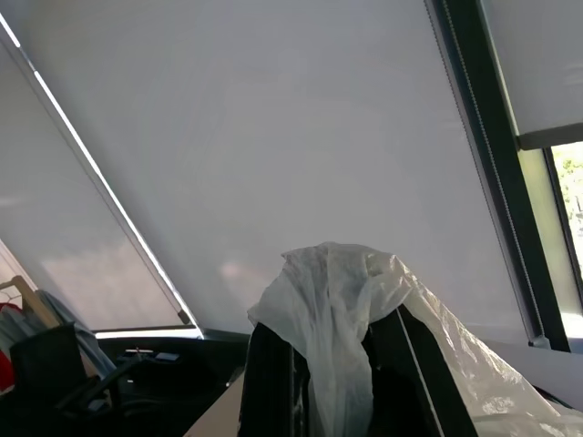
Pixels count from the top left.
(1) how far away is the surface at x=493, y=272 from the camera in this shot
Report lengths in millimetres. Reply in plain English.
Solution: In camera coordinates, the surface at x=493, y=272 has a depth of 702 mm.
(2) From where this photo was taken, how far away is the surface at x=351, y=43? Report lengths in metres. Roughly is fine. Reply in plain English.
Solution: The z-distance from the camera to the surface at x=351, y=43 is 0.64 m.
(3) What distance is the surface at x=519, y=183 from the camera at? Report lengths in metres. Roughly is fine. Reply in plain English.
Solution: The surface at x=519, y=183 has a depth from the camera of 0.61 m.
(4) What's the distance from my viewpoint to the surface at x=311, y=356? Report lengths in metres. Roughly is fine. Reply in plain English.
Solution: From the viewpoint of this photo, the surface at x=311, y=356 is 0.07 m away.
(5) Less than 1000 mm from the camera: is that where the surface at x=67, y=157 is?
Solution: No
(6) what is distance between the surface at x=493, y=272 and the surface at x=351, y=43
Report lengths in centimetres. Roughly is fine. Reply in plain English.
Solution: The Euclidean distance from the surface at x=493, y=272 to the surface at x=351, y=43 measures 52 cm.
